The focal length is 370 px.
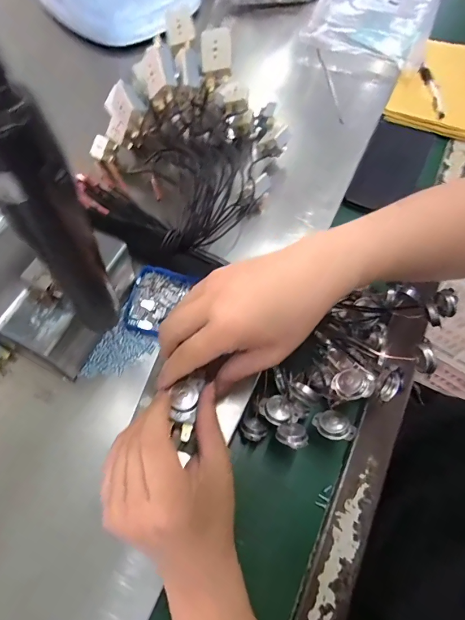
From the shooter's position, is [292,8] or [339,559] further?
[292,8]

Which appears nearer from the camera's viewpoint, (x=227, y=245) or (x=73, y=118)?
(x=227, y=245)

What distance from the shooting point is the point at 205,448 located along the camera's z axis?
268 millimetres

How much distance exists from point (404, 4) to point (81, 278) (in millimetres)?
751

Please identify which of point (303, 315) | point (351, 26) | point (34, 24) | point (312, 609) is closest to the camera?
point (303, 315)

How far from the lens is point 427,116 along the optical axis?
22.19 inches

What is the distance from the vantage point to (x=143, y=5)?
0.564 meters

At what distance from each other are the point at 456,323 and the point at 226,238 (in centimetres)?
63.2

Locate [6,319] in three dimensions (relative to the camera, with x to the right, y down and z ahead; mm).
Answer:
(-190, 8, 288)

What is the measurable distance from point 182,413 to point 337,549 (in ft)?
0.604

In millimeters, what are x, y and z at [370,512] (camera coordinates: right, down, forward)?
(120, 179, 345)

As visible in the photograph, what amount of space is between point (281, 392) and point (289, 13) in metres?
0.664

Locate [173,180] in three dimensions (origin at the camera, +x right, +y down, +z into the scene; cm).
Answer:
(-8.8, -19.0, 52.6)

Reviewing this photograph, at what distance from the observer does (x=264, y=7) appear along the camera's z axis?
0.643 m

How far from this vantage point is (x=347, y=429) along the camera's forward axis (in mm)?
331

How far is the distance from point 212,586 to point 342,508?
14.7 cm

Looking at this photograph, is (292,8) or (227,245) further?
(292,8)

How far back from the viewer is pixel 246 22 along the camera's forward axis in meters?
0.645

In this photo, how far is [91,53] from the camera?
57.6cm

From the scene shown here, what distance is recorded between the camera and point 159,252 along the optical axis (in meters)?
0.390

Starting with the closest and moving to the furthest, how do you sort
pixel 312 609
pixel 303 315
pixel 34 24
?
pixel 303 315 < pixel 312 609 < pixel 34 24

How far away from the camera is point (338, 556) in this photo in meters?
0.328

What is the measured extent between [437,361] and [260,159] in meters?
0.722
